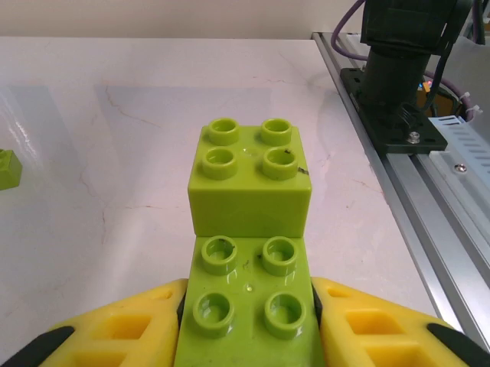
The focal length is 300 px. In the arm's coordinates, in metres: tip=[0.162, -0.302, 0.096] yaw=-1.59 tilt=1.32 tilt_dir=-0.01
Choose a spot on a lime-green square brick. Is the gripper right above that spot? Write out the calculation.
Lime-green square brick: pixel (248, 180)
Spot straight below the gripper: (250, 294)
Offset right in the picture ~ 0.000 m
Offset up in the picture ~ 0.010 m
Picture right, in the arm's axes = (cos(yaw), sin(yaw)) = (cos(-1.59), sin(-1.59)) = (-0.019, -1.000)
Picture up, in the arm's axes = (-sin(yaw), cos(yaw)) = (1.000, -0.019)
Move = offset right * picture right + offset up * picture up = 0.000 * (-0.019, -1.000) + 0.010 * (1.000, -0.019) = (0.010, 0.000) m
Goal = tip + move = (0.162, -0.302) + (0.010, 0.000) = (0.172, -0.302) m
Distance to move = sqrt(0.010**2 + 0.000**2) = 0.010 m
Lined up (within 0.02 m)? 0.010 < 0.02, so yes
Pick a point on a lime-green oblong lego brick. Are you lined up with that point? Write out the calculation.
Lime-green oblong lego brick: pixel (248, 294)
Spot straight below the gripper: (250, 294)
Offset right in the picture ~ -0.001 m
Offset up in the picture ~ -0.011 m
Picture right, in the arm's axes = (cos(yaw), sin(yaw)) = (cos(-1.59), sin(-1.59)) = (-0.019, -1.000)
Picture up, in the arm's axes = (-sin(yaw), cos(yaw)) = (1.000, -0.019)
Move = offset right * picture right + offset up * picture up = -0.001 * (-0.019, -1.000) + (-0.011) * (1.000, -0.019) = (-0.011, 0.001) m
Goal = tip + move = (0.162, -0.302) + (-0.011, 0.001) = (0.151, -0.301) m
Distance to move = sqrt((-0.011)**2 + 0.001**2) = 0.011 m
Lined up (within 0.02 m)? 0.011 < 0.02, so yes
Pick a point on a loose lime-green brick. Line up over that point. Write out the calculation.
Loose lime-green brick: pixel (6, 170)
Spot straight below the gripper: (250, 294)
Offset right in the picture ~ -0.203 m
Offset up in the picture ~ 0.145 m
Picture right, in the arm's axes = (cos(yaw), sin(yaw)) = (cos(-1.59), sin(-1.59)) = (-0.019, -1.000)
Picture up, in the arm's axes = (-sin(yaw), cos(yaw)) = (1.000, -0.019)
Move = offset right * picture right + offset up * picture up = -0.203 * (-0.019, -1.000) + 0.145 * (1.000, -0.019) = (0.149, 0.200) m
Goal = tip + move = (0.162, -0.302) + (0.149, 0.200) = (0.311, -0.102) m
Distance to move = sqrt(0.149**2 + 0.200**2) = 0.249 m
Lined up before the move (within 0.02 m)? 0.249 >= 0.02, so no
